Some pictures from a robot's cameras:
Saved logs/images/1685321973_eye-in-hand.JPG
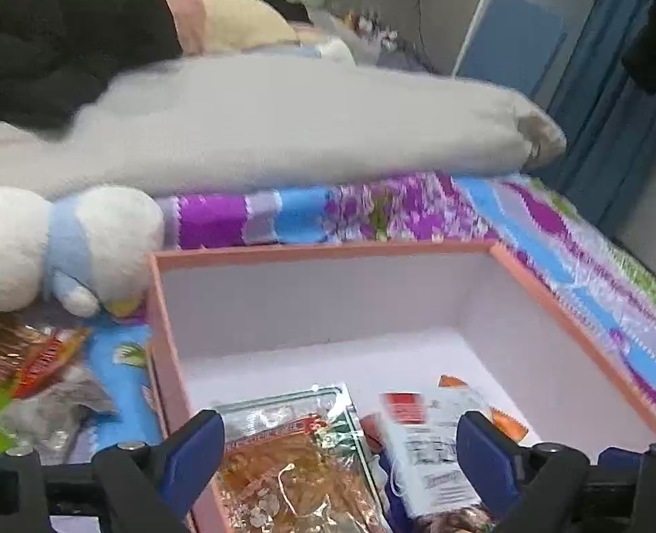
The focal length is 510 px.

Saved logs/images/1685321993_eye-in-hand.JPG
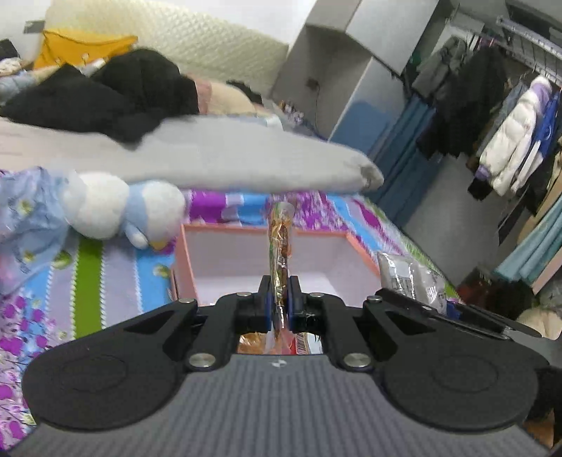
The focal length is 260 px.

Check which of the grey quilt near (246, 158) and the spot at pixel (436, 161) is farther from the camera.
the spot at pixel (436, 161)
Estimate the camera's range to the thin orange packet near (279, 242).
154mm
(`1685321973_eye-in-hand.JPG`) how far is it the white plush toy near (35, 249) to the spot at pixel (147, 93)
454mm
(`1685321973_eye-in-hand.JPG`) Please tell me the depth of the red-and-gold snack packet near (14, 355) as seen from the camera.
371mm
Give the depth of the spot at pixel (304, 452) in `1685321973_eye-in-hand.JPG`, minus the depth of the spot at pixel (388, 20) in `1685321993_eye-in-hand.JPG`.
-1050mm
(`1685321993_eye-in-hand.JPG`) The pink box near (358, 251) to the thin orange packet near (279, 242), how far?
376mm
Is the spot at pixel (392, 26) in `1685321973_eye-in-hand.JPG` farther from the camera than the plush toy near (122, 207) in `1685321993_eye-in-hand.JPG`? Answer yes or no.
yes
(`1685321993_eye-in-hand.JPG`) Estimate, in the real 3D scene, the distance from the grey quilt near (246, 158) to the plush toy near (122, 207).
431mm
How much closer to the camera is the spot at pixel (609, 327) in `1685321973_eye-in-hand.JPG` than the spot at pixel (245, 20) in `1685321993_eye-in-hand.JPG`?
831mm
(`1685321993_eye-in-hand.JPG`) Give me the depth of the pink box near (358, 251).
495mm
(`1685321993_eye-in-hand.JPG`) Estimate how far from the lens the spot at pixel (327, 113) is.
1986mm
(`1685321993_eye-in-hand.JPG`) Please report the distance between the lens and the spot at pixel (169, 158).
588mm
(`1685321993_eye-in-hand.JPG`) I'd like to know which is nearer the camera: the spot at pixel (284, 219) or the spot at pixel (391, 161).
the spot at pixel (284, 219)
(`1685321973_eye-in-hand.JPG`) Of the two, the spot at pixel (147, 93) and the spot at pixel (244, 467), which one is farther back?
the spot at pixel (147, 93)
